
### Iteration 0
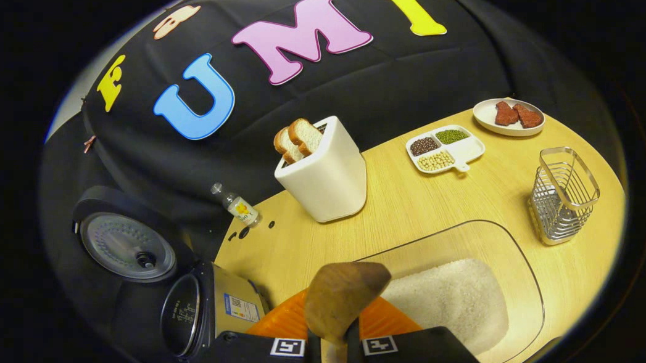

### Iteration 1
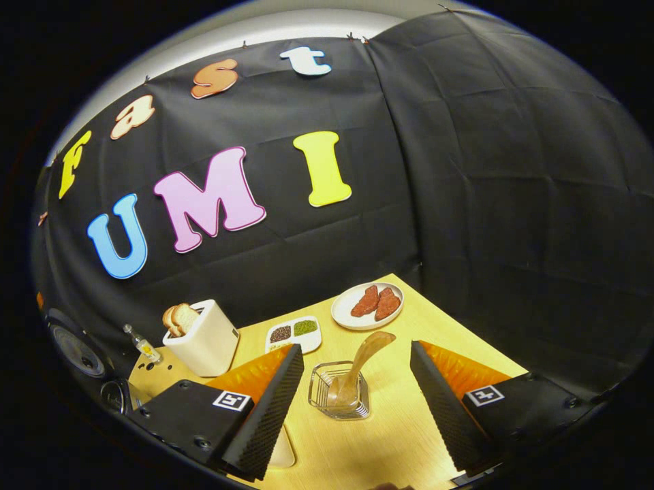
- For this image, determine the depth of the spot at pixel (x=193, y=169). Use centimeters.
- 62.9 centimeters.
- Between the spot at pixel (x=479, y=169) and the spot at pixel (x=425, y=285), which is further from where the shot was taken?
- The spot at pixel (x=425, y=285).
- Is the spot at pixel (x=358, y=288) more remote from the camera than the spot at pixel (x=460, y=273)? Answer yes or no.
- No.
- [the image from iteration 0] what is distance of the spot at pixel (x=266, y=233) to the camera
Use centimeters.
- 53.5 centimeters.
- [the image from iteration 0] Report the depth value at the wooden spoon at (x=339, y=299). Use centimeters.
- 7.7 centimeters.
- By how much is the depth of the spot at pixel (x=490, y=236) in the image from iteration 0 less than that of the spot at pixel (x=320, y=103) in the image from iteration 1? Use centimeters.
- 54.9 centimeters.
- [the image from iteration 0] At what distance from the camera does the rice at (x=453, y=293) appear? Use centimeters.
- 14.9 centimeters.
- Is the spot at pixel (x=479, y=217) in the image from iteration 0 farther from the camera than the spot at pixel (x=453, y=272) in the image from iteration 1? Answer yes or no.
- No.
